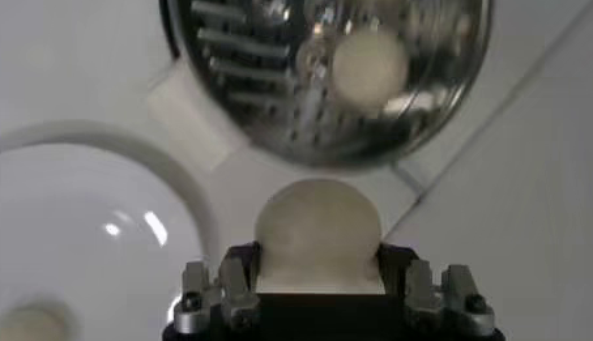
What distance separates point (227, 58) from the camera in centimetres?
38.0

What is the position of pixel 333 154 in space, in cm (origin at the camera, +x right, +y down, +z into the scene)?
(3.4, -1.5, 38.8)

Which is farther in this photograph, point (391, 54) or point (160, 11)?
point (160, 11)

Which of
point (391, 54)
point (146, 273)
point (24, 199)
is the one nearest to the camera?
point (391, 54)

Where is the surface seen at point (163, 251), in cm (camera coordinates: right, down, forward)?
(-16.5, 10.0, 53.6)

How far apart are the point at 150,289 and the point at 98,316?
6.7 cm

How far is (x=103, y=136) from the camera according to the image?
49.2 centimetres

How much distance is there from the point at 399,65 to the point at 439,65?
48mm

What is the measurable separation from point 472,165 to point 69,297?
0.576m

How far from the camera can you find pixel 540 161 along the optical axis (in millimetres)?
563

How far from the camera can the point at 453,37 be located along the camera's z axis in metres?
0.408

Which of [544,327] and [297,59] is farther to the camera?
[544,327]

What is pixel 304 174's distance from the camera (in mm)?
591

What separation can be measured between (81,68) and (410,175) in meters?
0.470

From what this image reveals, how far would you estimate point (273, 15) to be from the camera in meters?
0.390

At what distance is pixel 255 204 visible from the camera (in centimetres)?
57.3

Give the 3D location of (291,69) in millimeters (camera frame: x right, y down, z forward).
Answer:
(-4, -96, 404)

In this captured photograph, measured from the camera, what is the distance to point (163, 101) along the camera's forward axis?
322 millimetres

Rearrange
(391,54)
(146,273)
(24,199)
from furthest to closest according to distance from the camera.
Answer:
(146,273), (24,199), (391,54)

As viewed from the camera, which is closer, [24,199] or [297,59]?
[297,59]

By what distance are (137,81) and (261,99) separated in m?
0.184

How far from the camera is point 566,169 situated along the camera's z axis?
530 mm

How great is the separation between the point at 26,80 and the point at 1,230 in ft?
0.545
